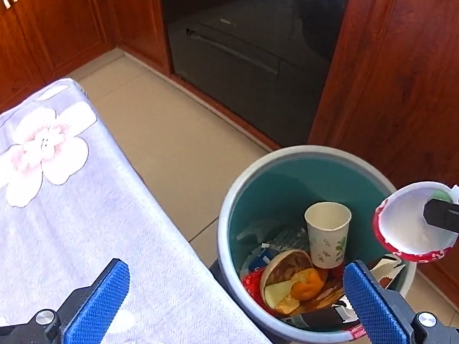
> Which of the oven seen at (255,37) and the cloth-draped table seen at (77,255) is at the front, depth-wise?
The cloth-draped table, by the look of it.
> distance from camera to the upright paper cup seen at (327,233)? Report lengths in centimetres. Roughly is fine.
34 cm from the camera.
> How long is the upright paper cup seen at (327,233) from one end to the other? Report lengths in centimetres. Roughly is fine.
That's around 10 cm.
